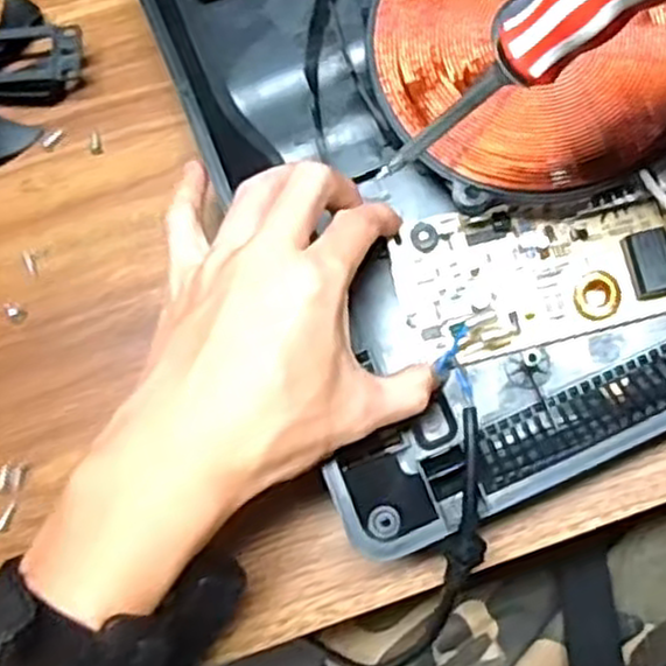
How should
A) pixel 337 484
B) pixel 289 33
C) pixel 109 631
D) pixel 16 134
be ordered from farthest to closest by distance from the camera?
1. pixel 16 134
2. pixel 289 33
3. pixel 337 484
4. pixel 109 631

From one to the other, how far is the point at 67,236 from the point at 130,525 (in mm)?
200

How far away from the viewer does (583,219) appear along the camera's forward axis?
0.392m

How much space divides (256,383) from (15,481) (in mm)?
179

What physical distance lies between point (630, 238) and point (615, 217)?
1.6cm

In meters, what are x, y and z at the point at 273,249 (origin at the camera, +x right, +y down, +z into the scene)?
(-0.021, -0.034, 0.346)

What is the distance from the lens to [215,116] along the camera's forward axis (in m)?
0.427

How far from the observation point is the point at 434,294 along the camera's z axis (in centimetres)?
40.4

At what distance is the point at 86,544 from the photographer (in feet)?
1.039

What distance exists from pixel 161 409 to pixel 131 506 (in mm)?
34

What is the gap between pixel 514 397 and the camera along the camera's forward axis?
1.304 feet

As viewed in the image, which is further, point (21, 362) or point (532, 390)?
point (21, 362)

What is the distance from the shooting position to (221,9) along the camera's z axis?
17.55 inches

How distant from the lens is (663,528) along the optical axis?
545mm

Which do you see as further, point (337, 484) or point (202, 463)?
point (337, 484)

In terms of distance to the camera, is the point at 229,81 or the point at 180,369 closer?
the point at 180,369

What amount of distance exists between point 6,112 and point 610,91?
1.019 feet

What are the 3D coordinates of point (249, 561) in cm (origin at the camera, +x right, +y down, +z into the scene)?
(-3.5, 10.6, 43.4)

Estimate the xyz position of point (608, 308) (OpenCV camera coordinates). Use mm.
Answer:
(128, -11, 383)

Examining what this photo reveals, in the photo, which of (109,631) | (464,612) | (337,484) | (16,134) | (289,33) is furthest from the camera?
(464,612)

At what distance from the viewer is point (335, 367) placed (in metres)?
0.347

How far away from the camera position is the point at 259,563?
43.5cm

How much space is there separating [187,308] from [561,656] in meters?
0.331
